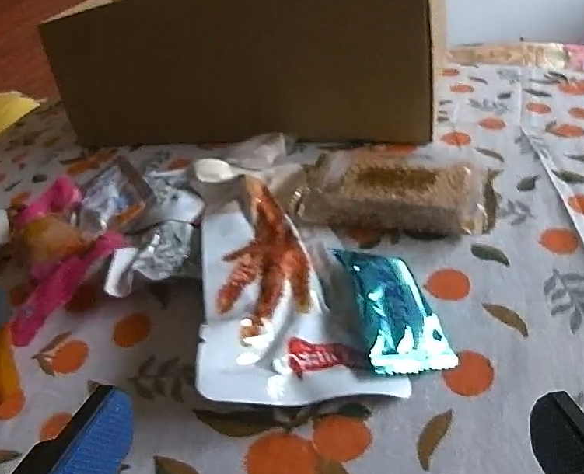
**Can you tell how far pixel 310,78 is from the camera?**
Looks like 296mm.

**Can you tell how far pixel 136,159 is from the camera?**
Looks like 360mm.

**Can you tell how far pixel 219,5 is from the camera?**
Looks like 277mm.

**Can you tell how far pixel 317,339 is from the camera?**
Looks like 173mm.

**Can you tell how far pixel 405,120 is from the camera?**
Looks like 295mm.

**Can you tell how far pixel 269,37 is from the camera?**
Looks like 284mm.

